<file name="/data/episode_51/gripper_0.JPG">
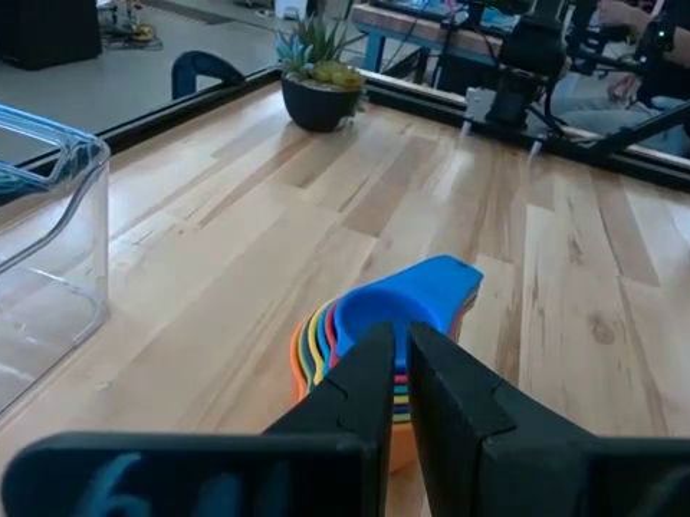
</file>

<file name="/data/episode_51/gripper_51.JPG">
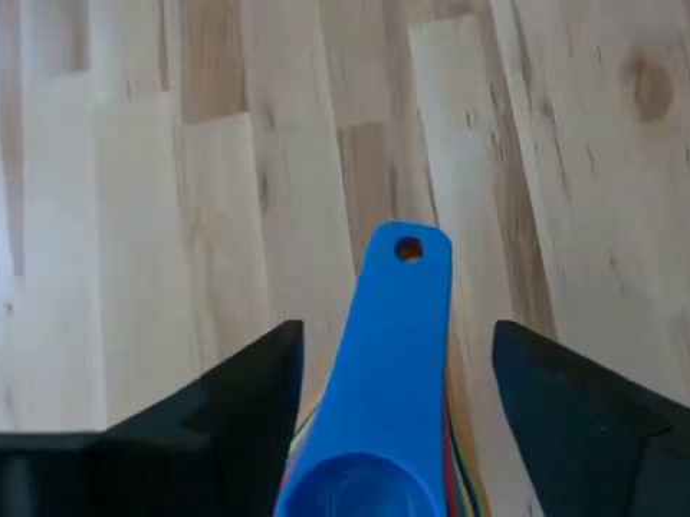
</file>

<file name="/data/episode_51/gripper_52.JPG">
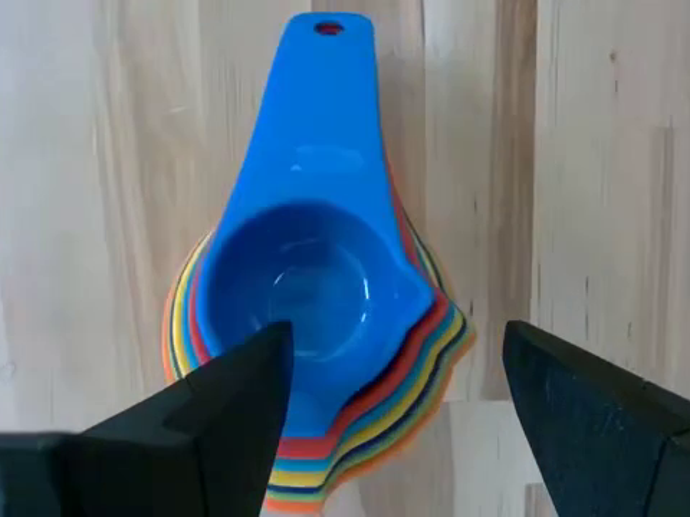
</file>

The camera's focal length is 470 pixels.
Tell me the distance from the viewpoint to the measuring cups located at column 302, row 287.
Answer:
4.9 in
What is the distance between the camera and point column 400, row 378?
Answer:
4.5 in
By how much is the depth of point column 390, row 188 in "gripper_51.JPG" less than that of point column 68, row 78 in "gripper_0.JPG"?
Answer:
103.5 in
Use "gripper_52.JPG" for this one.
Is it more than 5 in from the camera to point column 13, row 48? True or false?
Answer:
true
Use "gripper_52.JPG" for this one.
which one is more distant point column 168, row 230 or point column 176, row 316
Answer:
point column 168, row 230
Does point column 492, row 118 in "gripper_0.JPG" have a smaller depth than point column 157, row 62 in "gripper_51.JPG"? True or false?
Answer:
false
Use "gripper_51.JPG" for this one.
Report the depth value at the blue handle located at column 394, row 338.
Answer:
6.0 in
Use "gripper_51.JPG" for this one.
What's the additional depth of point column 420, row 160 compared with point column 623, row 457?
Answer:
6.7 in
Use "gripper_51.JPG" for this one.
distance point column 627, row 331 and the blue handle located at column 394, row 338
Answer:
4.8 in
